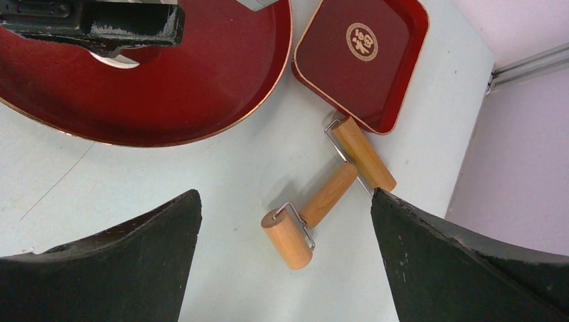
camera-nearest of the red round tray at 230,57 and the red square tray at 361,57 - the red round tray
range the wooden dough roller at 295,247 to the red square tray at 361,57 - 26.7 centimeters
